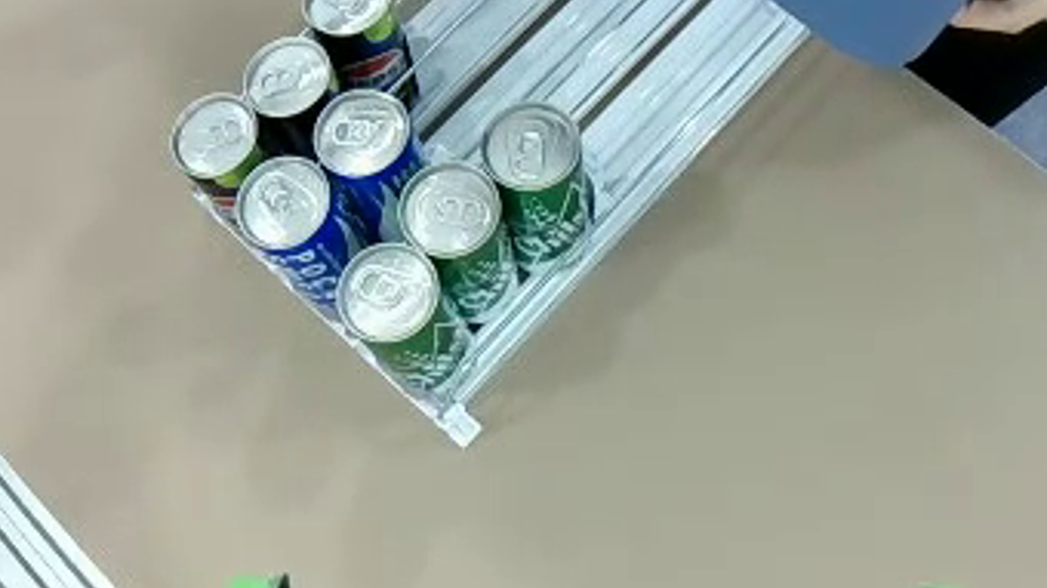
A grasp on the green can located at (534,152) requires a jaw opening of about 4.4cm.
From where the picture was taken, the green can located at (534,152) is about 55.9cm away.
